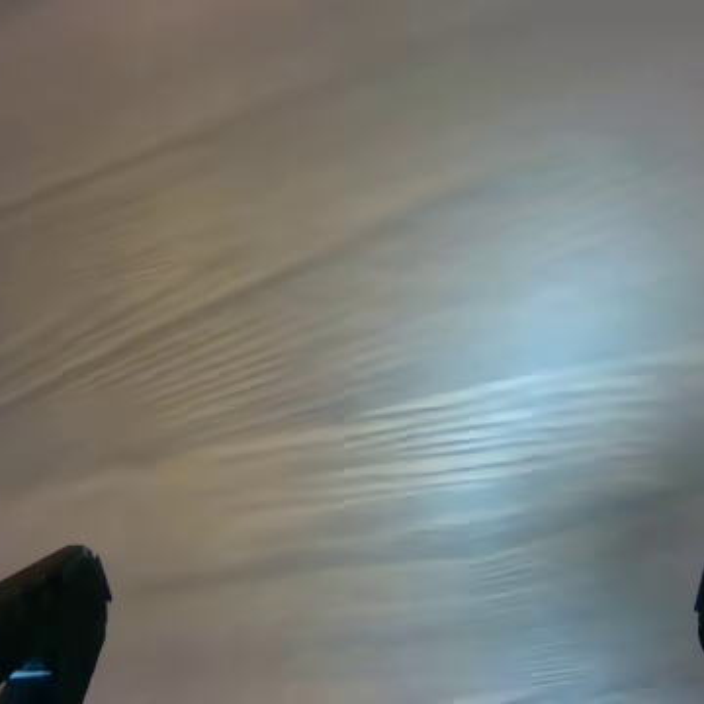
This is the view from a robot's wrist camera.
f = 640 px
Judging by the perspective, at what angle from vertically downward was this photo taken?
Approx. 22°.

